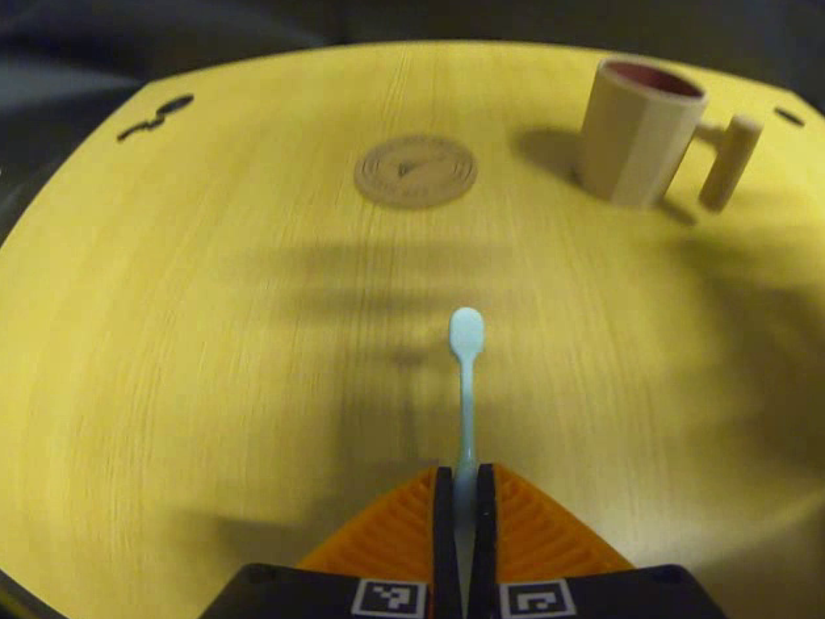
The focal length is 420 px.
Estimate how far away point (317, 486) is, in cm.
16.5
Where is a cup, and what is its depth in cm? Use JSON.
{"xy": [635, 132], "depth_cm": 24.3}
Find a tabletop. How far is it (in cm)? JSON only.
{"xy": [155, 331], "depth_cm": 20.8}
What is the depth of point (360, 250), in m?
0.260
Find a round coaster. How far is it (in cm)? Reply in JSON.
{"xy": [415, 171], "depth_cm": 31.1}
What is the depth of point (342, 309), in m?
0.230
